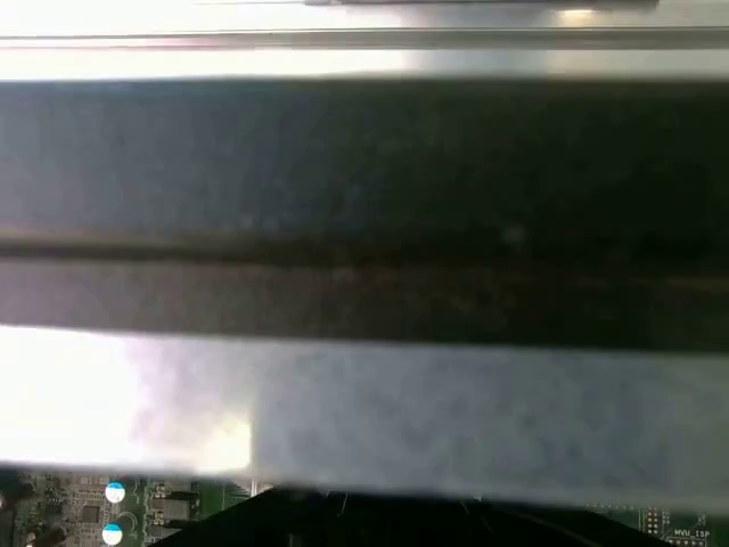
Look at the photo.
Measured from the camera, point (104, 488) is 0.17 metres away.
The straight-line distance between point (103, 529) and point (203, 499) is 0.04 metres.
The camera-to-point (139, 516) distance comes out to 0.17 metres.
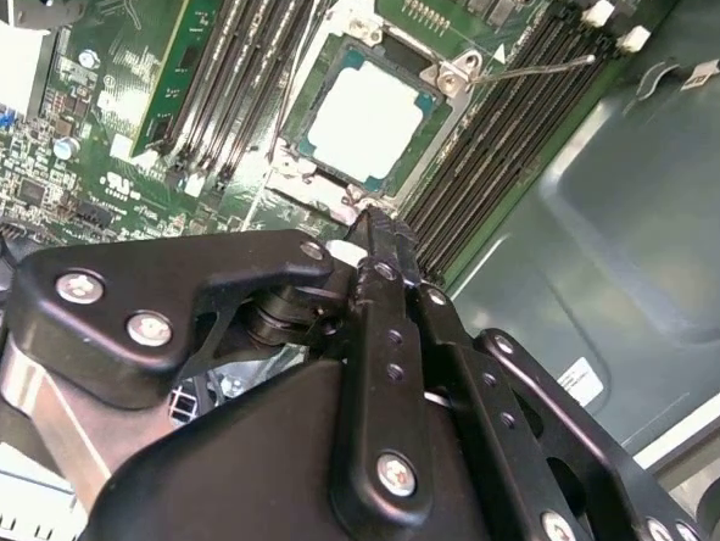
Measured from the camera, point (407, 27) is 0.21 metres away.
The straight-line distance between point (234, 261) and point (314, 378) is 0.03 metres.
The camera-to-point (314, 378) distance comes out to 0.08 metres.
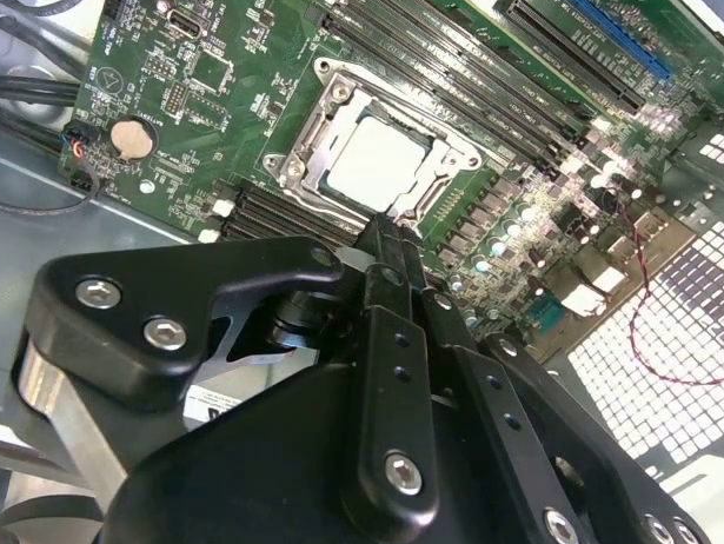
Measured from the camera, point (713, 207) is 0.25 metres away.
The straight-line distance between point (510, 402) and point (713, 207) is 0.23 metres.
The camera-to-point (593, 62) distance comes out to 0.22 metres.
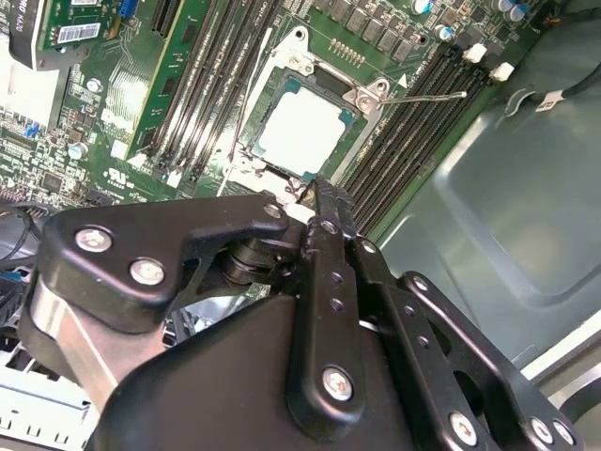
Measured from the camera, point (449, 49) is 0.20 metres away.
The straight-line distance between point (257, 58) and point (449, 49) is 0.10 metres.
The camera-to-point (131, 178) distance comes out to 0.25 metres.
